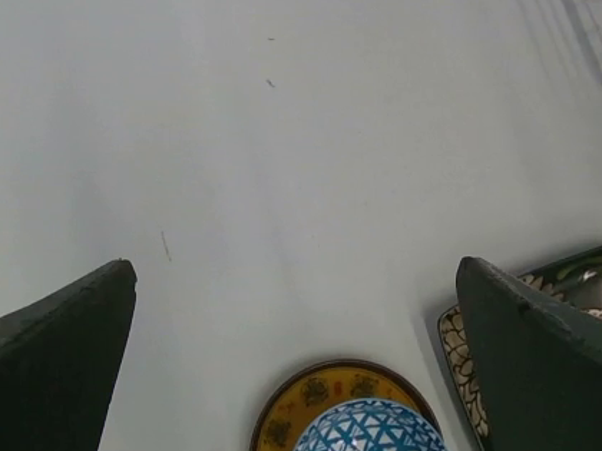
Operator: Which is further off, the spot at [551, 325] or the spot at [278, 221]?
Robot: I'd go with the spot at [278, 221].
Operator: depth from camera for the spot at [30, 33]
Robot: It's about 19.2in away.
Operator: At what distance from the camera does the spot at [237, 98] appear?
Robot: Roughly 19.1in.
